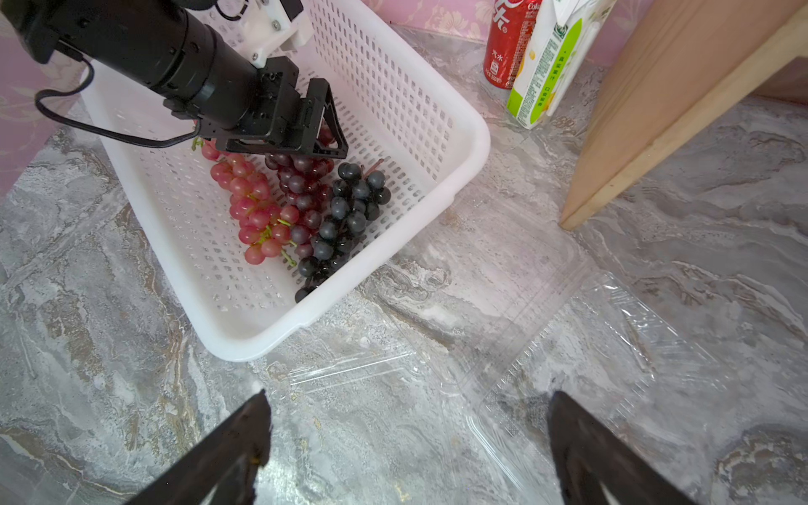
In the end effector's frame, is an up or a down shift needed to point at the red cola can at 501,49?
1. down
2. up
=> 2. up
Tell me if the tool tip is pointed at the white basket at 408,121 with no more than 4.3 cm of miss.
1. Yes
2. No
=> 2. No
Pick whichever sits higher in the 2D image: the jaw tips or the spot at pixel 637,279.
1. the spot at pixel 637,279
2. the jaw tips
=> 1. the spot at pixel 637,279
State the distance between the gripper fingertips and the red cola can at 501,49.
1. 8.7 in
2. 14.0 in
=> 2. 14.0 in
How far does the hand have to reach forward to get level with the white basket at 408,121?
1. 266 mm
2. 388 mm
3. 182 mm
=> 1. 266 mm
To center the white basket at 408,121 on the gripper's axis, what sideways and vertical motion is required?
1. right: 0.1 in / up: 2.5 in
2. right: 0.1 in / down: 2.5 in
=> 1. right: 0.1 in / up: 2.5 in
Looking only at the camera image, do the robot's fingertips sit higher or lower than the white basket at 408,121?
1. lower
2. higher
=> 1. lower
